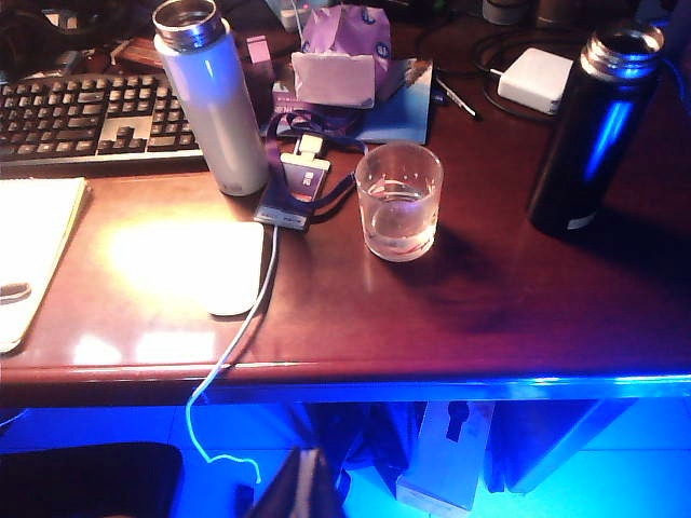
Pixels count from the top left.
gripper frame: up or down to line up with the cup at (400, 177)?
For pointing at the cup at (400, 177), the required vertical shift in the tool frame is down.
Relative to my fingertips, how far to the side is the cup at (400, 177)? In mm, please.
The horizontal offset in the image from the tool tip to the cup at (400, 177) is 50 mm to the right.
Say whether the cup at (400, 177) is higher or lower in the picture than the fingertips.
In the picture, the cup at (400, 177) appears higher than the fingertips.
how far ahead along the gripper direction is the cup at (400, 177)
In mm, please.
The forward offset of the cup at (400, 177) from the gripper's fingertips along the approach axis is 403 mm.
